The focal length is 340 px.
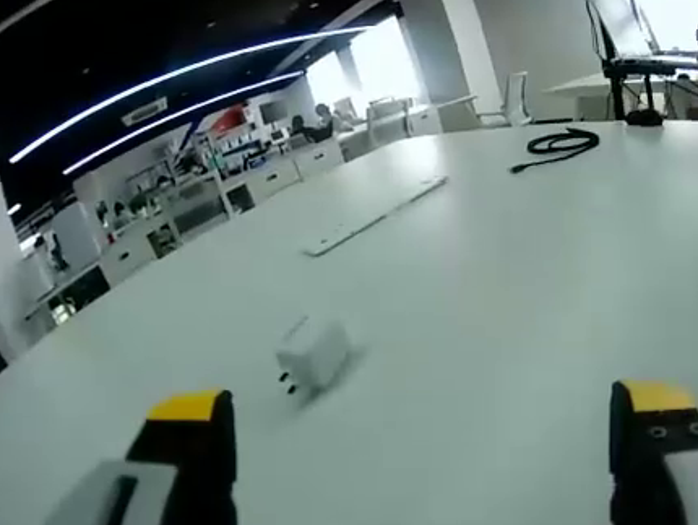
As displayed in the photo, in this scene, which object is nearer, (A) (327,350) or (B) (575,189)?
(A) (327,350)

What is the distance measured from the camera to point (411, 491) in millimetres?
145

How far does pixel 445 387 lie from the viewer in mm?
199

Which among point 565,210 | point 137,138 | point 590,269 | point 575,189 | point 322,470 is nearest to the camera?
point 322,470

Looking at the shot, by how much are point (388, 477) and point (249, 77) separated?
7.20m

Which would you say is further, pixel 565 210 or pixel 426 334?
pixel 565 210

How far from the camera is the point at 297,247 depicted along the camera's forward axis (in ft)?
1.78

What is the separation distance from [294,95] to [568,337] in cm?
710.2

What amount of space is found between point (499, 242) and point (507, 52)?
5359mm

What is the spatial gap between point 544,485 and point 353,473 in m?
0.10

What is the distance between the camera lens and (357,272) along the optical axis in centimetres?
39.1

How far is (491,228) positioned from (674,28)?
180.46 inches

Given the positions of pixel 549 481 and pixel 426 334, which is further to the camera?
pixel 426 334

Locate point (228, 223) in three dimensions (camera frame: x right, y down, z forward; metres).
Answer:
(-0.363, -0.108, 0.974)

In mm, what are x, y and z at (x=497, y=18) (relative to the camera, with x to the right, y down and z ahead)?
(2099, -3713, 3883)

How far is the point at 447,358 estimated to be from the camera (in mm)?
221

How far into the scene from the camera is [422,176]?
66.9 cm

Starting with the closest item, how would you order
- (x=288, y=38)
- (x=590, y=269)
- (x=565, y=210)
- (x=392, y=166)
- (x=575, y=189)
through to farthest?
(x=590, y=269), (x=565, y=210), (x=575, y=189), (x=392, y=166), (x=288, y=38)

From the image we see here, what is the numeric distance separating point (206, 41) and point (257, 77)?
2.42 m

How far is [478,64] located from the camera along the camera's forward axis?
370.1 cm

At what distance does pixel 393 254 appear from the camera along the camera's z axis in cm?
39.7

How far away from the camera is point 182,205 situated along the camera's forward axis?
218.1 cm

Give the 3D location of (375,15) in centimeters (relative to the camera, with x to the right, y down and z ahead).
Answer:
(27.6, -436.0, 496.3)
